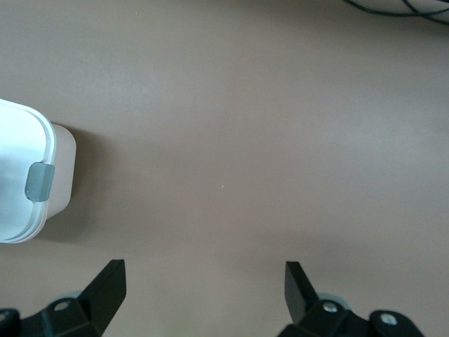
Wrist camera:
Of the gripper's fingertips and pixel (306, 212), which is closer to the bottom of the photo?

The gripper's fingertips.

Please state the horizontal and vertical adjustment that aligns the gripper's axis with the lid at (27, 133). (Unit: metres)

Left by 0.317 metres, up by 0.087 metres.

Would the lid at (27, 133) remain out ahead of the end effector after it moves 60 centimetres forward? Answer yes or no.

No.

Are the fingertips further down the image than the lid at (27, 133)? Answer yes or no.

Yes.

